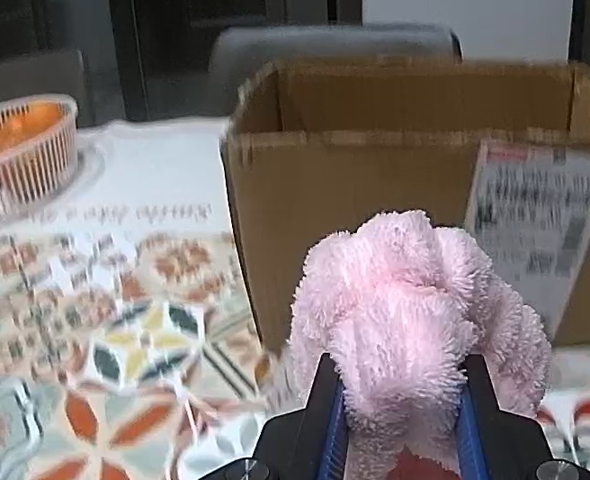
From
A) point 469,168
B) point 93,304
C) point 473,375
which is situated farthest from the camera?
point 93,304

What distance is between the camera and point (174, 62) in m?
3.50

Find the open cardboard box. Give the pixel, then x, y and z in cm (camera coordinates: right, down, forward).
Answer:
[435, 195], at (7.1, -2.3, 27.5)

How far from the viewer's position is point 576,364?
0.32m

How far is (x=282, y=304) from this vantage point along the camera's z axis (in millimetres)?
329

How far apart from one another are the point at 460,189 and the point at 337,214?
0.214 ft

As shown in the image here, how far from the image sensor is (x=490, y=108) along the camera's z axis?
38.5 centimetres

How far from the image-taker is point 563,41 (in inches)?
53.16

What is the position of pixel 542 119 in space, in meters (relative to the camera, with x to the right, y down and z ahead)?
(0.185, -0.092, 0.382)

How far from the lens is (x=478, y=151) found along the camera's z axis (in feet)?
0.85

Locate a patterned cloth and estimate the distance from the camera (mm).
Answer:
(31, 339), 397 mm

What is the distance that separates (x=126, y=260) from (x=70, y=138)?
0.24 m

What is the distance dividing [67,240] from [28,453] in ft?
0.85

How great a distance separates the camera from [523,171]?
260 millimetres

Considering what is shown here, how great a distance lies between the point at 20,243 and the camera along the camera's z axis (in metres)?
0.53

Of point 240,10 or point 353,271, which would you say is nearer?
point 353,271

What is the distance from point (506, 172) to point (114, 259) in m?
0.35

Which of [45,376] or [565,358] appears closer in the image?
[565,358]

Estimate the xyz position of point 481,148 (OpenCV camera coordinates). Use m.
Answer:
(0.090, -0.045, 0.257)
